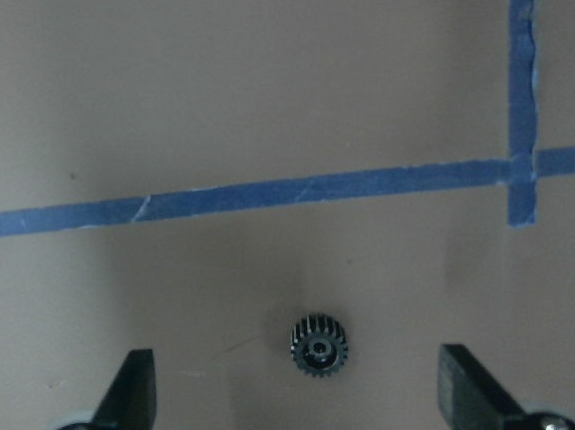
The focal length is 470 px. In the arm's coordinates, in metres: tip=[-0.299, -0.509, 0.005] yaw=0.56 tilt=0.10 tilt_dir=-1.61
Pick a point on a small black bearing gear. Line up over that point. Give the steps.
Small black bearing gear: pixel (319, 344)
Where the gripper would land: (292, 323)
Gap right in the picture ≈ 0.012 m
Gap up in the picture ≈ -0.007 m
Picture right, in the arm's axes = (cos(yaw), sin(yaw)) = (cos(0.56), sin(0.56)) = (0.847, 0.531)
Picture up, in the arm's axes = (-sin(yaw), cos(yaw)) = (-0.531, 0.847)
Move = gap right × picture right + gap up × picture up = 0.012 × (0.847, 0.531) + (-0.007) × (-0.531, 0.847) = (0.014, 0.000) m
New position = tip + move = (-0.299, -0.509) + (0.014, 0.000) = (-0.285, -0.509) m
Length of the move = √(0.014² + 0.000²) = 0.014 m
Lined up before moving (within 0.02 m)? 0.014 < 0.02, so yes
